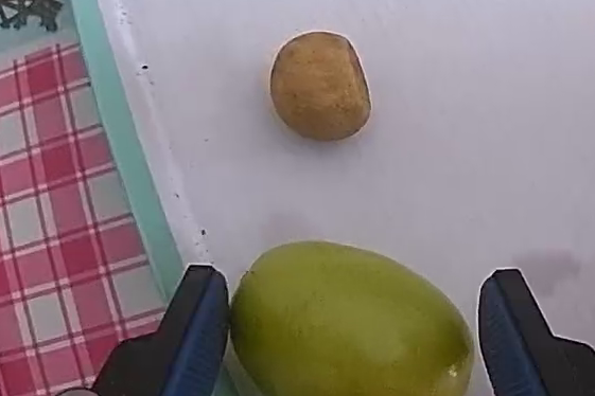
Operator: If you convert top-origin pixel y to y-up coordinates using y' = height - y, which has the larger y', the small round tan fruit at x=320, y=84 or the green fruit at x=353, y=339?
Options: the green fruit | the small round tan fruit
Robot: the small round tan fruit
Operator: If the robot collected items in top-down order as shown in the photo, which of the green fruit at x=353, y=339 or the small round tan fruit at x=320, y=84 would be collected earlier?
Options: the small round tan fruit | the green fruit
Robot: the small round tan fruit
